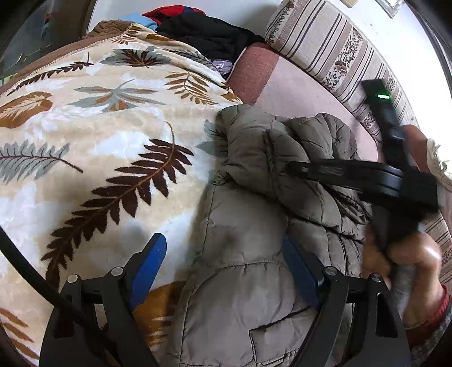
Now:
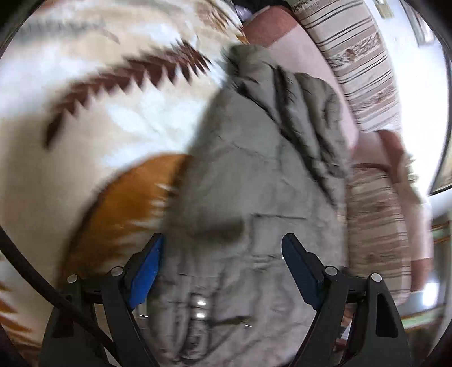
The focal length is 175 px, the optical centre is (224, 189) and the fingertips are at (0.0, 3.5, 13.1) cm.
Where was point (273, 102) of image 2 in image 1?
[266, 180]
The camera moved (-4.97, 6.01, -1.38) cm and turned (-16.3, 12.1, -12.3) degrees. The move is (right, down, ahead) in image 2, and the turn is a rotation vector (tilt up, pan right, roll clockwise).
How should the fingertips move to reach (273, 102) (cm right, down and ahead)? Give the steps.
Match in image 1: (266, 180)
Lens distortion: too large to triangulate
Depth by eye ~ 21.1 cm
Right of the camera ~ 6.7 cm
Down from the camera ~ -11.9 cm
From the fingertips = (right, down, depth) - fingertips = (6.7, -11.9, 21.1) - (0.0, 3.5, 13.1) = (6.7, -15.4, 8.0) cm
Between the fingers? no
